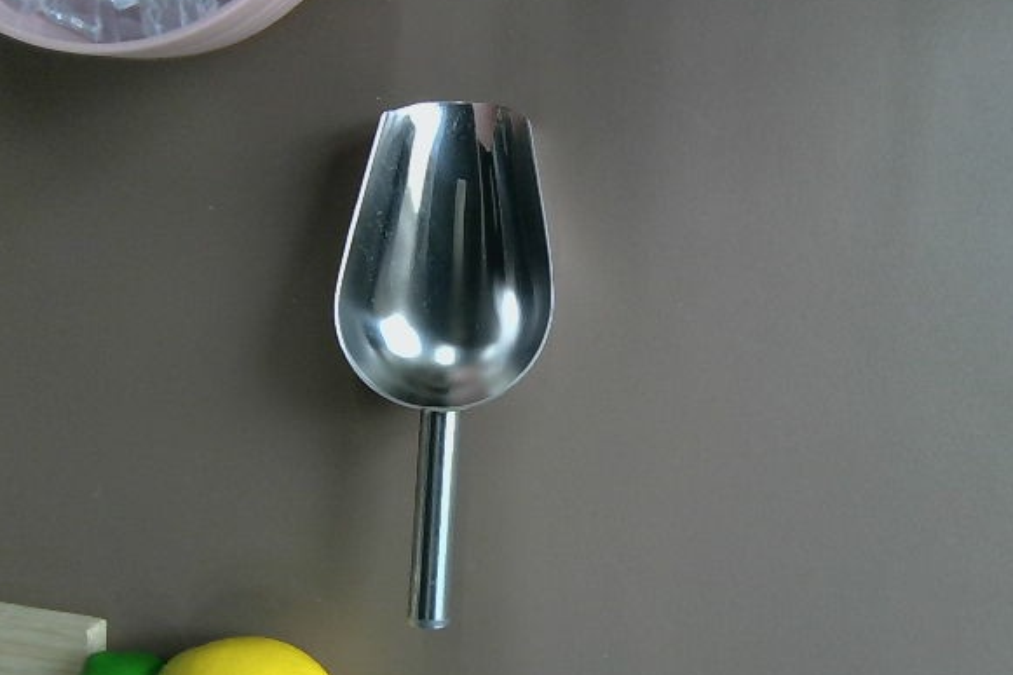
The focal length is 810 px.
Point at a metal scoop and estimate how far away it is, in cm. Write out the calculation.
Pixel: (445, 276)
Edges: (339, 338), (517, 379)
Span in pixels = sqrt((517 - 339)^2 + (379 - 338)^2) = 183 px
True span: about 8.1 cm
Depth = focal length * true span / span in pixels = 810 * 8.1 / 183 = 35.9 cm
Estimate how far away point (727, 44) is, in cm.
38.1
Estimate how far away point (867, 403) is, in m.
0.388
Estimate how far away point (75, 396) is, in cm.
41.1
